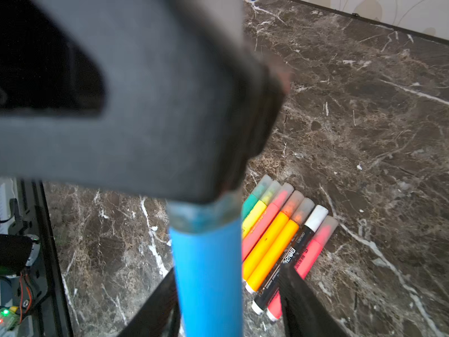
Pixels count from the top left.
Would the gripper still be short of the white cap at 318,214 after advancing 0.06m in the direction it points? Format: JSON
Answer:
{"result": true}
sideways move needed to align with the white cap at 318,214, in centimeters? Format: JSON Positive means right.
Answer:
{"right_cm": 11.1}
